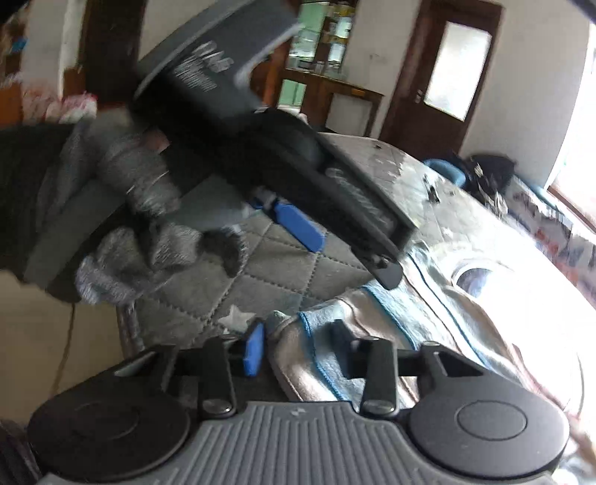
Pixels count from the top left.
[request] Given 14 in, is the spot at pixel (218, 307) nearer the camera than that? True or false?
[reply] true
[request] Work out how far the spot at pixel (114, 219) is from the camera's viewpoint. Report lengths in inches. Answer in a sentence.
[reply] Looking through the camera, the spot at pixel (114, 219) is about 3.8 in away.
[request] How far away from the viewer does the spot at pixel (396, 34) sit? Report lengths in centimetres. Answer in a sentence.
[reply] Seen from the camera, the spot at pixel (396, 34) lies at a depth of 196.3 cm.
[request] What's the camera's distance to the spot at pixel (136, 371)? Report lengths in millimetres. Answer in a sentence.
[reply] The spot at pixel (136, 371) has a depth from the camera of 71 mm.
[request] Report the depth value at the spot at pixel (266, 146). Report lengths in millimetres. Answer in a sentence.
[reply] The spot at pixel (266, 146) lies at roughly 99 mm from the camera.
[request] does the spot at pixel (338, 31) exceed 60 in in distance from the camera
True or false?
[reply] true
